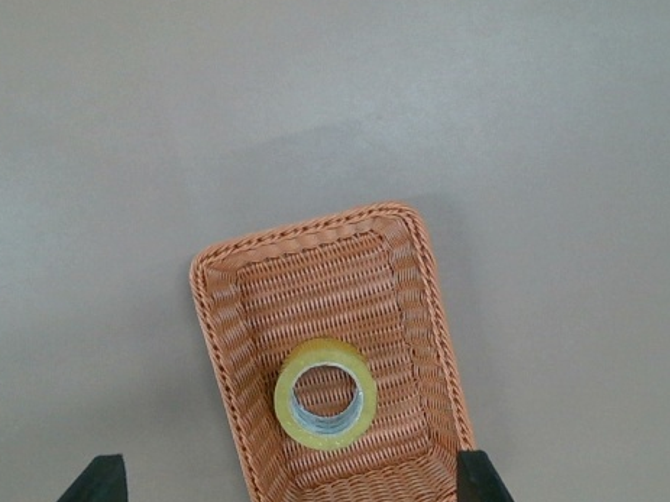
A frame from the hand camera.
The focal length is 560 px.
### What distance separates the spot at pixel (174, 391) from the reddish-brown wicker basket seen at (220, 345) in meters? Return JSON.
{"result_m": 0.107}

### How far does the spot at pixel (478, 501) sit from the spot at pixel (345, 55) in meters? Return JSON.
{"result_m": 0.537}

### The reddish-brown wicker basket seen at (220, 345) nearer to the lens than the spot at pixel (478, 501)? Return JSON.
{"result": false}

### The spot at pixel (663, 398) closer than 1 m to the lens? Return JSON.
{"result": true}

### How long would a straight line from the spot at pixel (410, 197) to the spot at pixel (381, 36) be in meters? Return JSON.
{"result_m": 0.172}

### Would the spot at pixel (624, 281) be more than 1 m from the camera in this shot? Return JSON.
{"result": false}

